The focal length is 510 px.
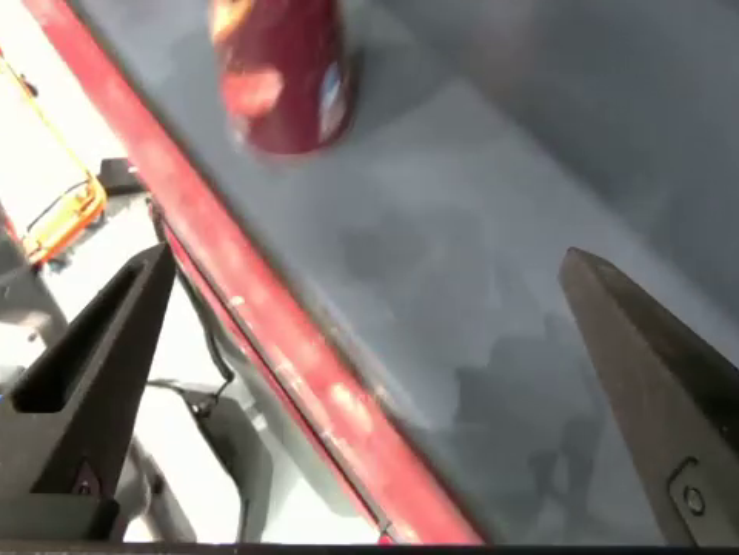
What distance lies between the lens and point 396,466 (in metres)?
0.214

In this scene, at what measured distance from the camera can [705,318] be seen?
24.2 cm

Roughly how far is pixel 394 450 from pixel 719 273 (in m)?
0.177

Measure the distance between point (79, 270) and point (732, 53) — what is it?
111.6cm

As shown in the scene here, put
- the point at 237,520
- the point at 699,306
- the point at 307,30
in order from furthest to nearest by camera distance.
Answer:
the point at 237,520 → the point at 699,306 → the point at 307,30

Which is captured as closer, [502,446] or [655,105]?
[502,446]

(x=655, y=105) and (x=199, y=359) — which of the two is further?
(x=199, y=359)

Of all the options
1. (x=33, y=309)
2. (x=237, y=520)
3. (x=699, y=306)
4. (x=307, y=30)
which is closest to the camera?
(x=307, y=30)

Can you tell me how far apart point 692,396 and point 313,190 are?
0.204m

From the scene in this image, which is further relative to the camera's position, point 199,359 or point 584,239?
point 199,359

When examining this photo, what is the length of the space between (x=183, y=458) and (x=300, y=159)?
0.807 metres

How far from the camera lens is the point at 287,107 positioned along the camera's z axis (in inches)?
8.42

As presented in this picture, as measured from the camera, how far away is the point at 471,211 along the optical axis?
0.844 ft

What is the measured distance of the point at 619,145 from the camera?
27.6 cm

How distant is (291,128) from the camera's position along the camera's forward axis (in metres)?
0.227

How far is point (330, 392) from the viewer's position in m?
0.228

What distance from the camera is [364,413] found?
0.728 feet

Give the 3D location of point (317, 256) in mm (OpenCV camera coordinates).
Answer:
(-25, -10, 244)

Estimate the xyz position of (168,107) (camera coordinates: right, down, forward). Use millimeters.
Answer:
(-113, -95, 275)

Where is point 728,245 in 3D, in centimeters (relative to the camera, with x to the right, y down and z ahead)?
(17.4, -1.5, 25.7)

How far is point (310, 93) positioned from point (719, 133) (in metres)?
0.222

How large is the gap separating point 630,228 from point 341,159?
149 mm

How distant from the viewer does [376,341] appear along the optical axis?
0.754 feet
